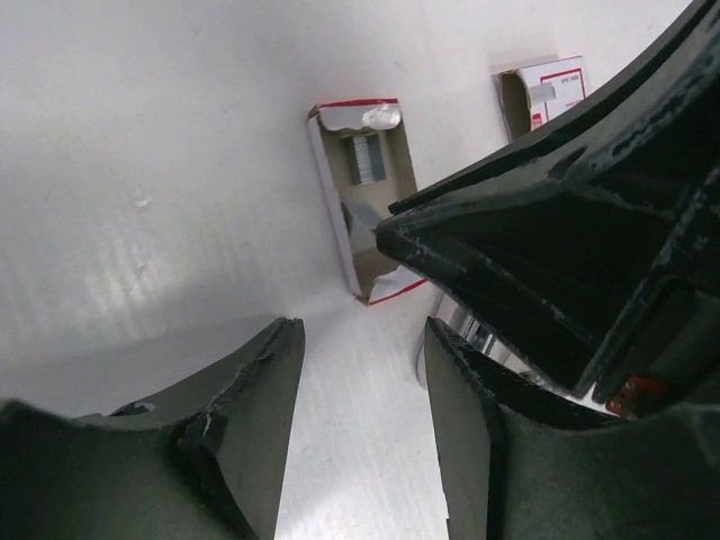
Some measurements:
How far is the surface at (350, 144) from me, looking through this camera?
Maybe 6.6in.
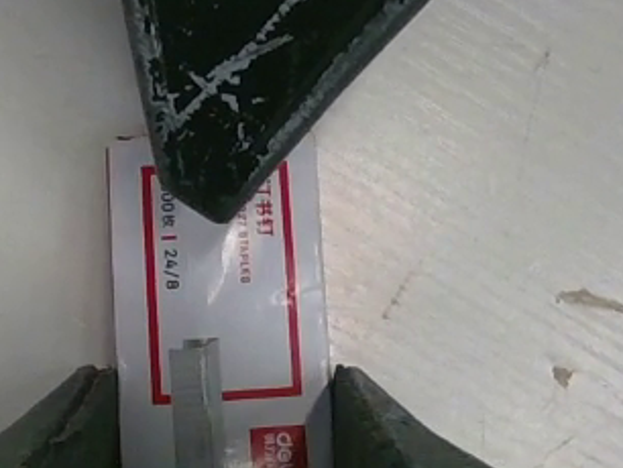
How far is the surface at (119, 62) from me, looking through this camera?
Maybe 6.3in.
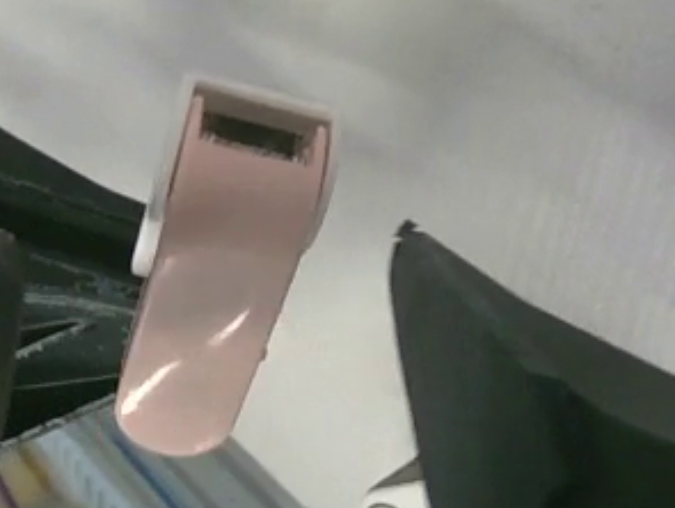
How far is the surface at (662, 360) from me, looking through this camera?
Maybe 7.7in.
